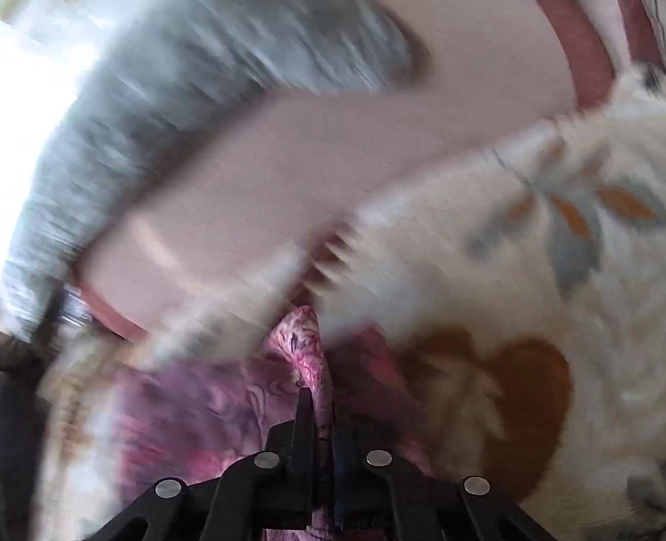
Looking at this photo, would you say the spot at [494, 158] is nearer to the camera than the spot at [43, 382]? Write 1 for yes and 0 for no.
1
Give an estimate of the distance between the spot at [435, 250] and the spot at [149, 81]. Measure in mm.
257 mm
400 mm — is the spot at [294, 207] closer than that to the camera? Write 1 for yes and 0 for no.
1
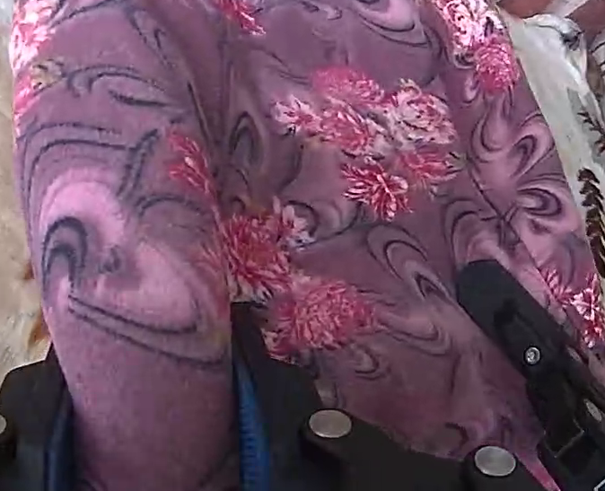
Looking at this photo, would you say the spot at [150, 156] is nearer to the camera than the spot at [397, 489]? Write 1 for yes and 0 for no.
0
Give an estimate of the distance between the spot at [573, 311] and the spot at [483, 367]. Measure in mm.
38 mm
90 mm — is the spot at [573, 311] closer than that to the camera? Write 1 for yes and 0 for no.
0
